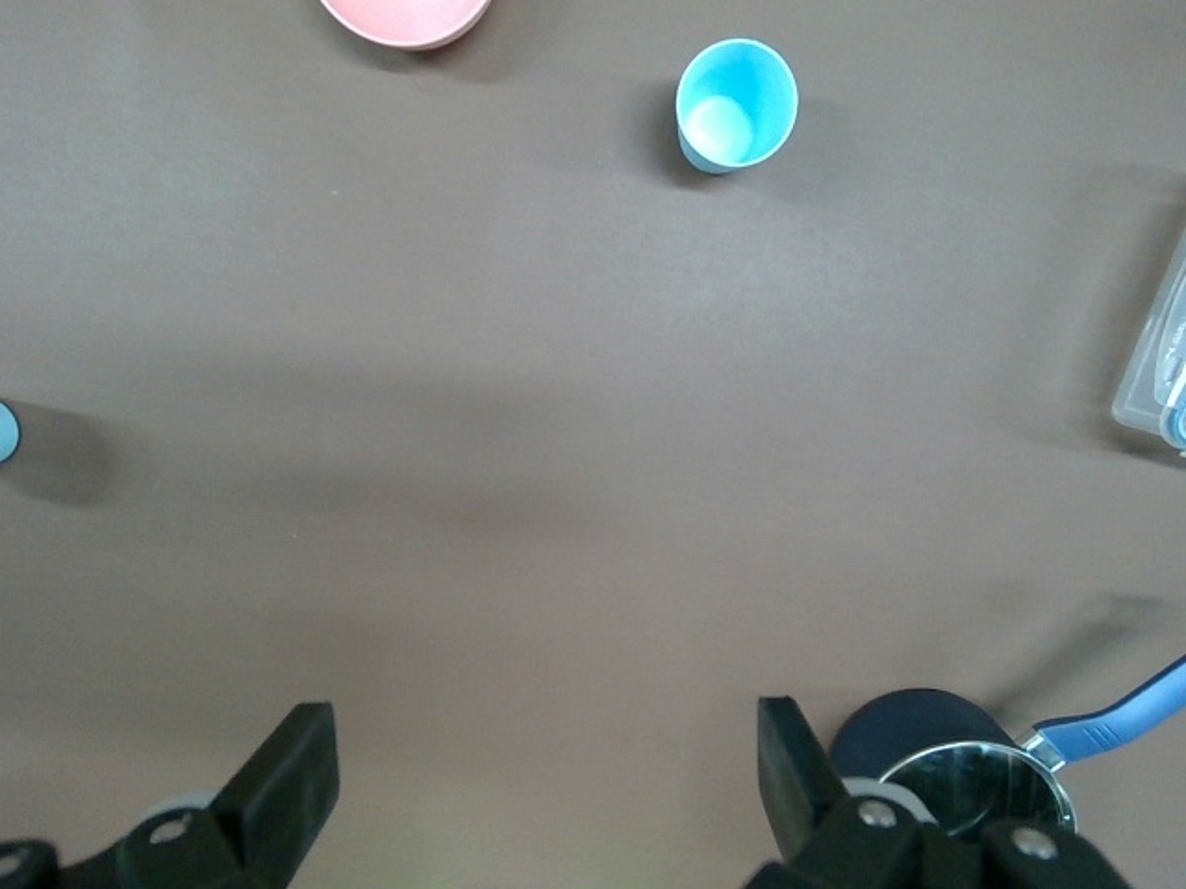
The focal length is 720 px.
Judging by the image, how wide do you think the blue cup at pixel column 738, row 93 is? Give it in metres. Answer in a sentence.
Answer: The width of the blue cup at pixel column 738, row 93 is 0.082 meters.
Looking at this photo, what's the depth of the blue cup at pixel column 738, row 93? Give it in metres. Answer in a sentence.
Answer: The blue cup at pixel column 738, row 93 has a depth from the camera of 0.507 meters.
